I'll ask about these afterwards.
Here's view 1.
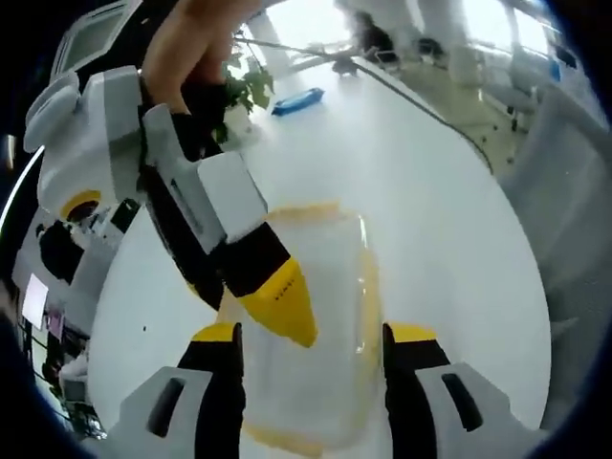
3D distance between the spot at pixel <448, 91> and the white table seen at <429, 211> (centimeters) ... 306.9
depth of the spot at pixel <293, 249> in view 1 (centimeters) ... 24.4
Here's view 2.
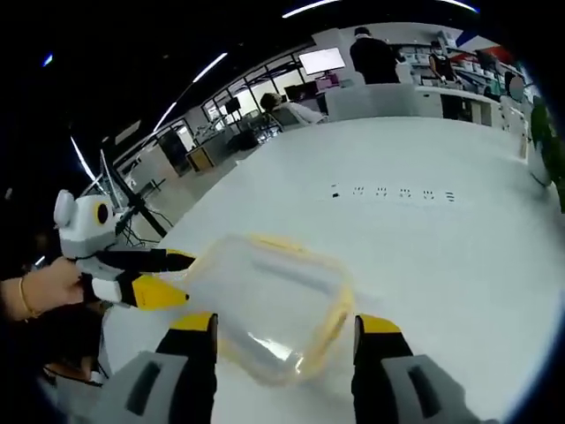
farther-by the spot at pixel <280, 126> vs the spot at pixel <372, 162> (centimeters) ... 159.5
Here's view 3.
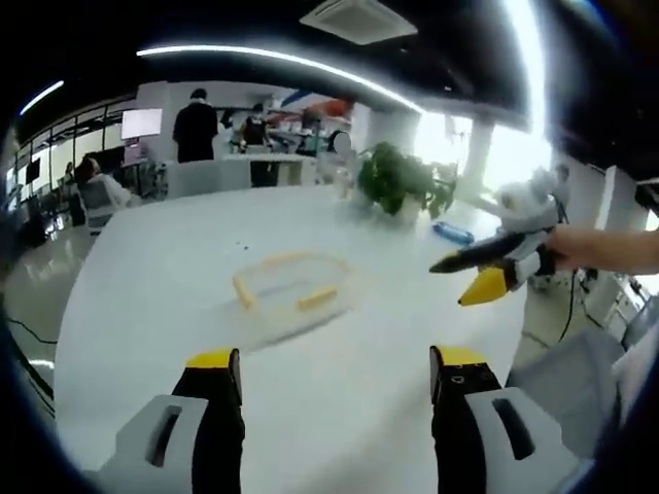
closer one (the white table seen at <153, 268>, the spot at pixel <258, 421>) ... spot at pixel <258, 421>
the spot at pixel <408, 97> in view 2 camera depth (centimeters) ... 51.5
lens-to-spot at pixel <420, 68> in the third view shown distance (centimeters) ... 288.6
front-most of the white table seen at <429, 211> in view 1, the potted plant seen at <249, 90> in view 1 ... white table
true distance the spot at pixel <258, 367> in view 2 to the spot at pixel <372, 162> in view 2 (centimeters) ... 43.3
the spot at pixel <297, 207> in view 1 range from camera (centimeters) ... 28.6
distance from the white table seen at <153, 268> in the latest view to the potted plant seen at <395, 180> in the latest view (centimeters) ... 75.7
